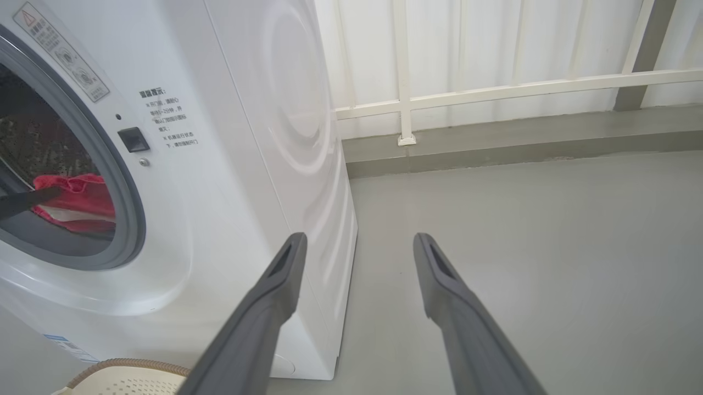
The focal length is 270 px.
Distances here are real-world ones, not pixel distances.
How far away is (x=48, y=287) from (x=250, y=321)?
1.872 ft

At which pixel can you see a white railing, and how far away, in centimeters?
(494, 90), 97.9 centimeters

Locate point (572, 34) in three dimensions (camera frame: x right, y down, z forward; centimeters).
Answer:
(76.2, -64.3, 88.7)

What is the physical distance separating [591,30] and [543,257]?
867mm

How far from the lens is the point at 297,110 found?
381mm

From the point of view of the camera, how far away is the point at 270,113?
0.968ft

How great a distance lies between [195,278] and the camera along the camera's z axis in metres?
0.32

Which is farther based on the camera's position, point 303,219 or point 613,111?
point 613,111

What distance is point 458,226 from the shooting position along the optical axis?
0.76 metres

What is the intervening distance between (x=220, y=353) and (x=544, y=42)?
4.207 ft

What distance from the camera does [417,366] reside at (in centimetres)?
47.9

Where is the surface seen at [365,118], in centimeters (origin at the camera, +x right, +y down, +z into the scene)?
(6.1, -44.3, 116.5)

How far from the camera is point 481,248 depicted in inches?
26.77

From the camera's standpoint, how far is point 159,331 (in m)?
0.42

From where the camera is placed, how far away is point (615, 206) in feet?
2.32

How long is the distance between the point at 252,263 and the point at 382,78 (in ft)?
3.28

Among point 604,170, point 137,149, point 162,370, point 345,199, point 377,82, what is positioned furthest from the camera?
point 377,82

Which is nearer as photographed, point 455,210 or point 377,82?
point 455,210
